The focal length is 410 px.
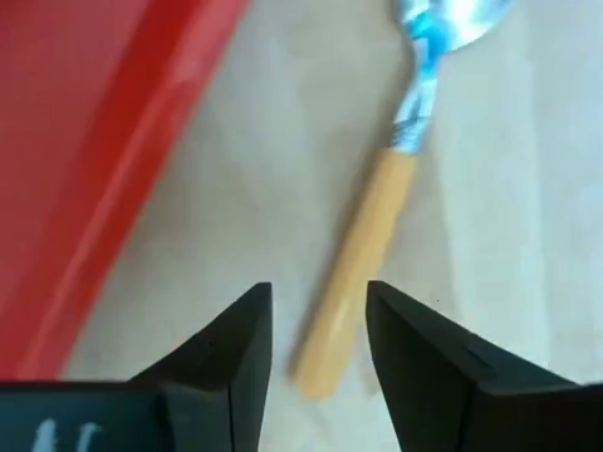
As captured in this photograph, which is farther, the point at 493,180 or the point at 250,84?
the point at 493,180

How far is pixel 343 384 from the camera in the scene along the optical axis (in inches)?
6.36

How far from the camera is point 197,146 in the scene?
11.8 centimetres

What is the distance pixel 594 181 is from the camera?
7.25 inches

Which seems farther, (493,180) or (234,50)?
(493,180)

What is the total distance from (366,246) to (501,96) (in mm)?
79

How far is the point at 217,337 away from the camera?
0.071m

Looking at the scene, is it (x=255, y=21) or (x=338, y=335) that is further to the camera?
(x=338, y=335)

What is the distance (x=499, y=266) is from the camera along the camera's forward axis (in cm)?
17.6

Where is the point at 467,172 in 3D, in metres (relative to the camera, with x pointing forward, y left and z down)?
(0.159, -0.063, -0.020)

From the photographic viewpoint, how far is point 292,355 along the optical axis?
149 millimetres

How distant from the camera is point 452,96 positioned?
14.9 cm

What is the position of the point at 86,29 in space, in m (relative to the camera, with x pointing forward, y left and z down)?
(0.104, 0.057, -0.052)

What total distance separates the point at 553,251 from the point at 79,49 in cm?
19.8

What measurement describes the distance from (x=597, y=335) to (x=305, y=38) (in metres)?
0.203

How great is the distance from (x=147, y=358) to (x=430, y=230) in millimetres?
112

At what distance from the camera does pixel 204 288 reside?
128mm

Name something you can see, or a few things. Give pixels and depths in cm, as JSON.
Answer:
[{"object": "spoon", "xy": [377, 245], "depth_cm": 14.1}]
